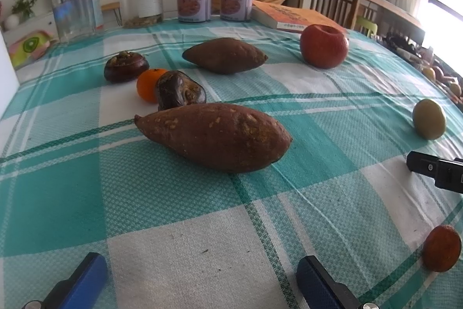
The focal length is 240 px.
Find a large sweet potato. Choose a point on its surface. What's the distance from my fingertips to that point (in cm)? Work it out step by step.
Where the fingertips would meet: at (199, 252), depth ≈ 13.1 cm
Large sweet potato: at (214, 136), depth ≈ 12.7 cm
Ahead = object depth − fingertip depth = 12.7 − 13.1 = -0.4 cm
Right of the fingertips ≈ 0.8 cm
Down from the fingertips ≈ -6.3 cm
Total distance = √(ahead² + right² + down²) = √((-0.4)² + 0.8² + (-6.3)²) = 6.4 cm
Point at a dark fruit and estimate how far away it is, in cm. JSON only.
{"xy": [178, 89], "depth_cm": 15.8}
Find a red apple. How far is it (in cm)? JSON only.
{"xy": [324, 45], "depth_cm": 23.1}
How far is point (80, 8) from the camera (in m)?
0.291
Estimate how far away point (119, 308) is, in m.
0.099
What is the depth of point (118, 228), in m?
0.124
